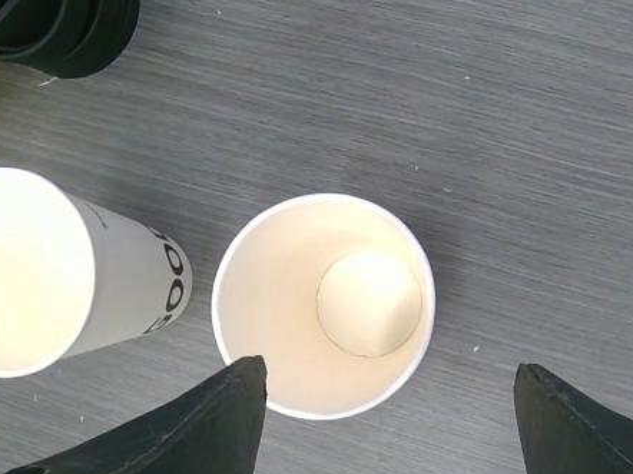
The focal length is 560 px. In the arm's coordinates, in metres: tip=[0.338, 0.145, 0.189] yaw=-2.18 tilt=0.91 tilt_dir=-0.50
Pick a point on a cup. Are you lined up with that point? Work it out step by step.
Cup: pixel (49, 278)
Spot straight below the gripper: (414, 359)
Error right in the picture: about -0.186 m
Error up in the picture: about 0.034 m
Picture right, in the arm's axes = (cos(yaw), sin(yaw)) = (cos(-2.18), sin(-2.18)) = (-0.572, -0.820)
Picture up, in the arm's axes = (-sin(yaw), cos(yaw)) = (0.820, -0.572)
Move = error right * picture right + error up * picture up = -0.186 * (-0.572, -0.820) + 0.034 * (0.820, -0.572) = (0.134, 0.133) m
New position = tip + move = (0.338, 0.145) + (0.134, 0.133) = (0.472, 0.278) m
Distance to move = sqrt(0.134^2 + 0.133^2) = 0.189 m
Lined up (within 0.02 m)? 0.189 >= 0.02, so no
